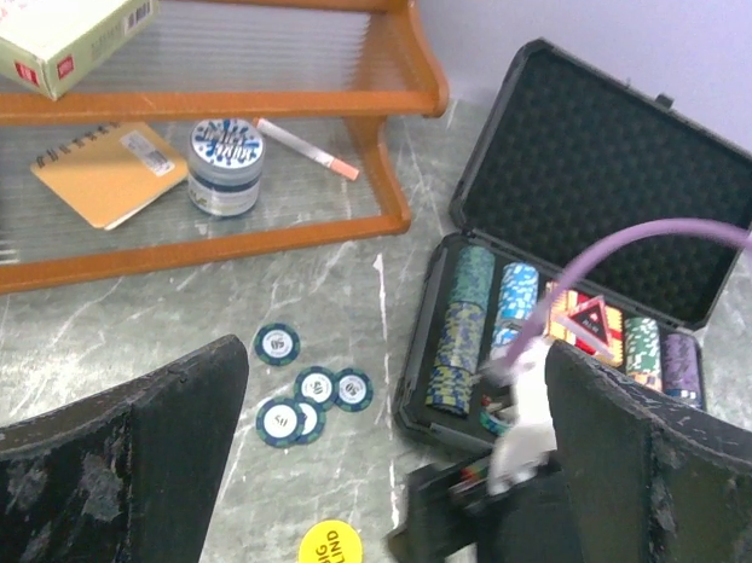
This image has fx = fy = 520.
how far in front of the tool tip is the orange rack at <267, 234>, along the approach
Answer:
About 26.8 cm.
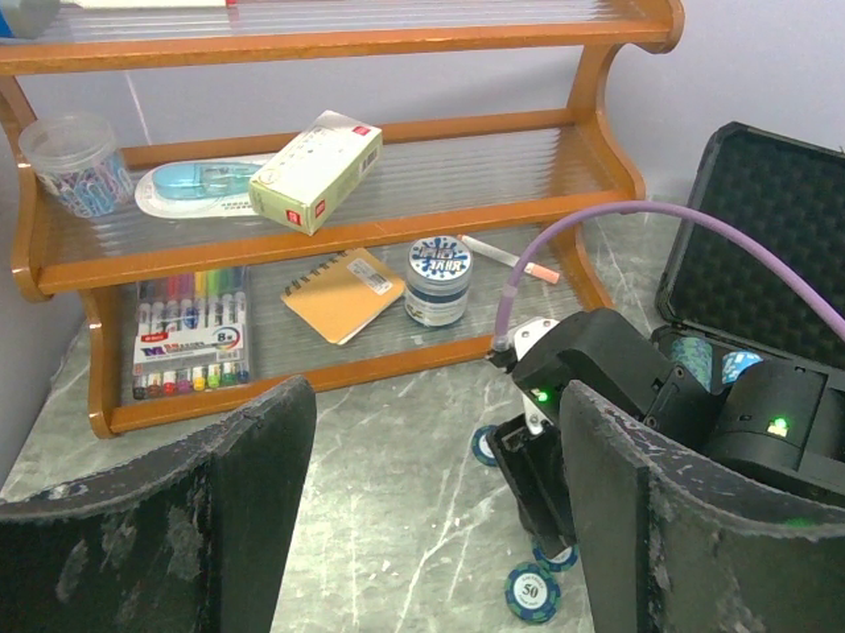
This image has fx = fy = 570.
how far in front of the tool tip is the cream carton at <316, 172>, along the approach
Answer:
About 28.3 cm.
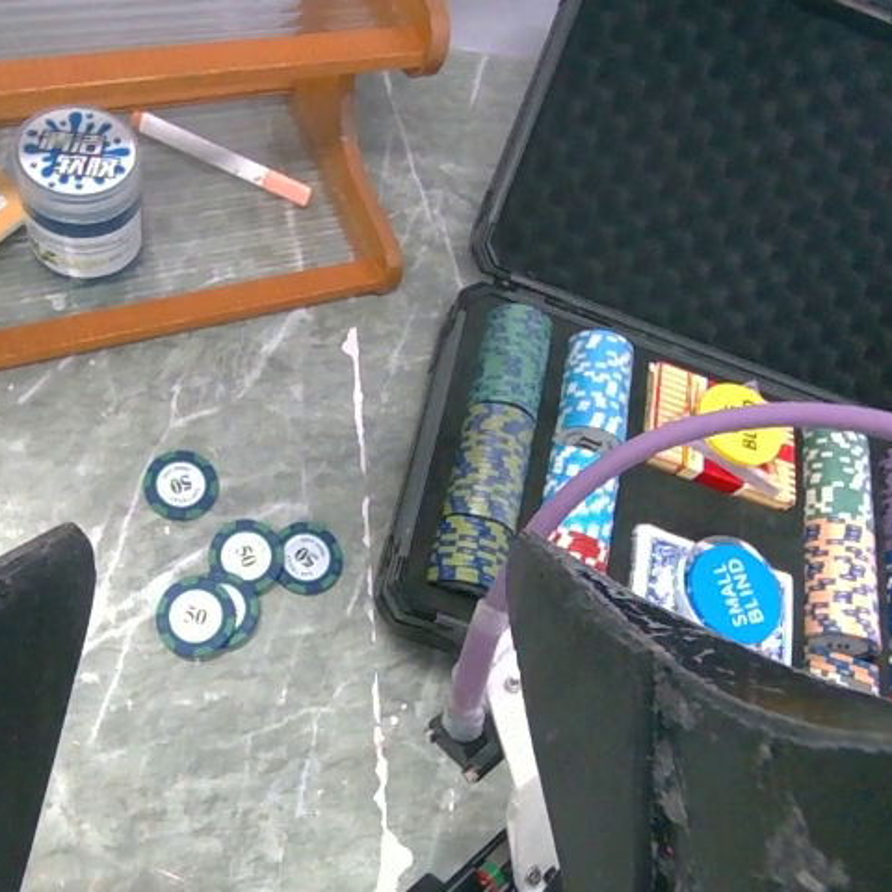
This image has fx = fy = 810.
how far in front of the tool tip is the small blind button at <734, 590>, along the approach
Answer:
About 11.9 cm.
